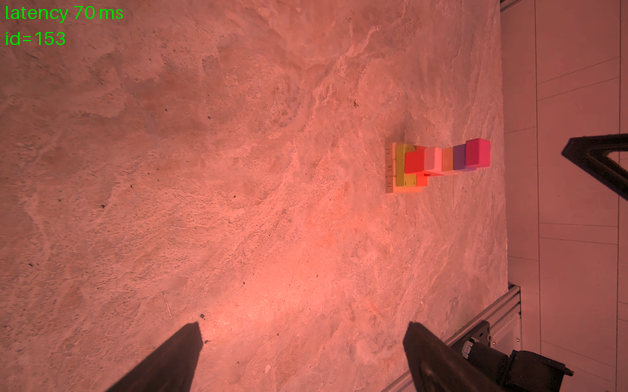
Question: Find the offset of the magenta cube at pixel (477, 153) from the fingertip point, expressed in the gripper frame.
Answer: Right 8.5 inches / up 1.0 inches / forward 8.0 inches

